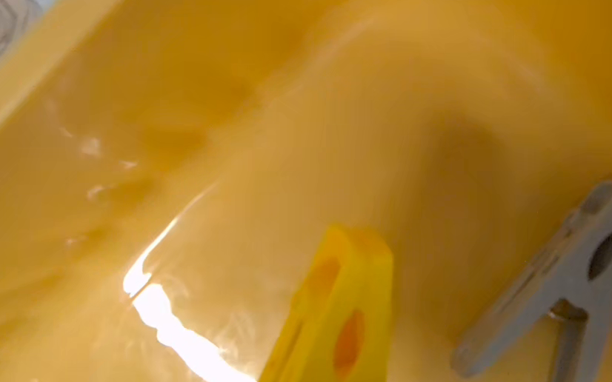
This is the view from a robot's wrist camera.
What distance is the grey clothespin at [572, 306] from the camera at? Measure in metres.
Around 0.111 metres.

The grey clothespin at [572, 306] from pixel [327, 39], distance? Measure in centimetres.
Around 8.3 centimetres.

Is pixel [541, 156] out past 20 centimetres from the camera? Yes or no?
no

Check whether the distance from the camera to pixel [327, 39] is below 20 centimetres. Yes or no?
yes

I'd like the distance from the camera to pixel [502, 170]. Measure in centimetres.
Roughly 11.7 centimetres.

